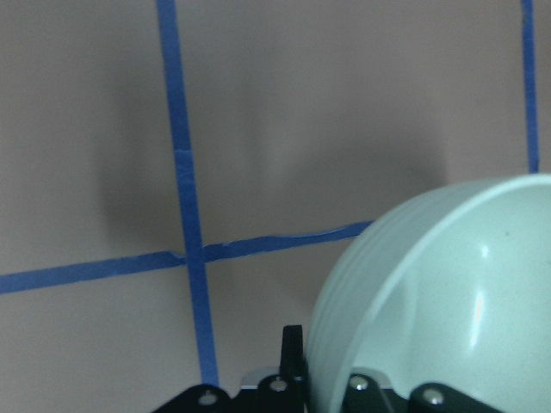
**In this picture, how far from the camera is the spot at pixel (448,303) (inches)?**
6.6 inches

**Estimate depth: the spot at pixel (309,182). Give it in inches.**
9.5 inches

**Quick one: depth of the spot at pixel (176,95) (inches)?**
8.6 inches

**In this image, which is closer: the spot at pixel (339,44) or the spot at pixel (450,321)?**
the spot at pixel (450,321)

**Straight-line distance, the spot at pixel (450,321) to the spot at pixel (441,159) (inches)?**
5.1 inches

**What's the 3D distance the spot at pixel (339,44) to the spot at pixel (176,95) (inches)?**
4.0 inches

